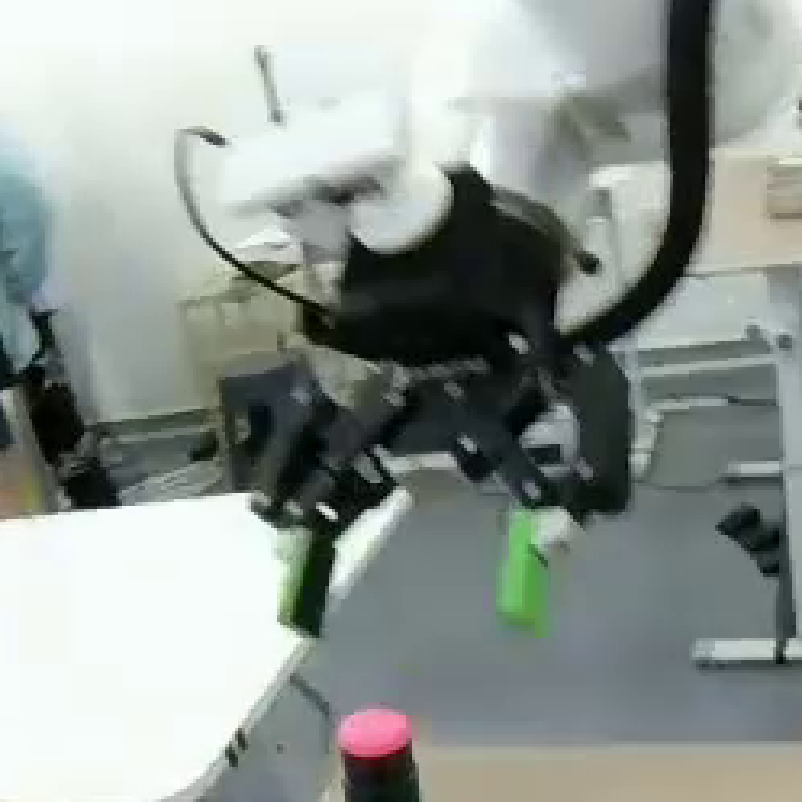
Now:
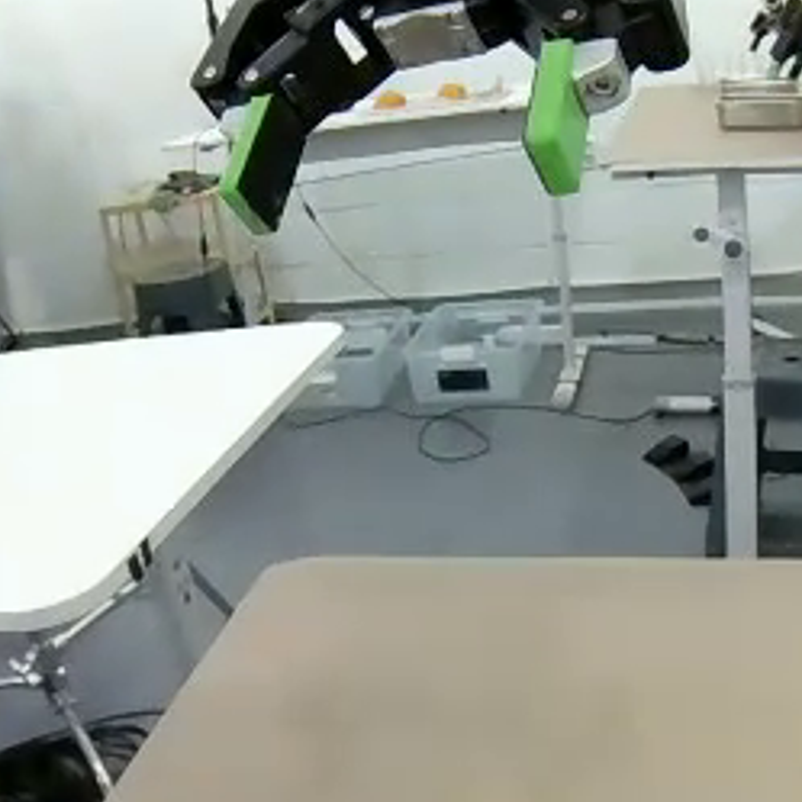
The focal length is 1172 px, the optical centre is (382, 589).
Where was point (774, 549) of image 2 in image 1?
out of view
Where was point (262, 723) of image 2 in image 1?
out of view
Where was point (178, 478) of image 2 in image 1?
[260, 660]
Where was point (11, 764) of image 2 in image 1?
out of view
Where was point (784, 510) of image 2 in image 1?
out of view
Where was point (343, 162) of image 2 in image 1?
hidden
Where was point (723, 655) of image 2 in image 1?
out of view
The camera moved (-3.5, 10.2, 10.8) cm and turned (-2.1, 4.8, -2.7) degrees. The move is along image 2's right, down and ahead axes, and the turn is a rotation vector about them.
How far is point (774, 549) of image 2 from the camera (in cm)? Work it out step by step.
In image 1: out of view, so can't triangulate
Depth ≈ 235.4 cm
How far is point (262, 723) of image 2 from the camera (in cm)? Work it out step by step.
In image 1: out of view, so can't triangulate
Depth ≈ 58.7 cm
